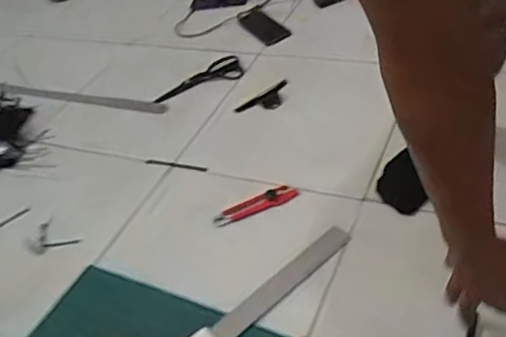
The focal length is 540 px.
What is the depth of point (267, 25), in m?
1.45
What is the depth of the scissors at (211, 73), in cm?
129.6
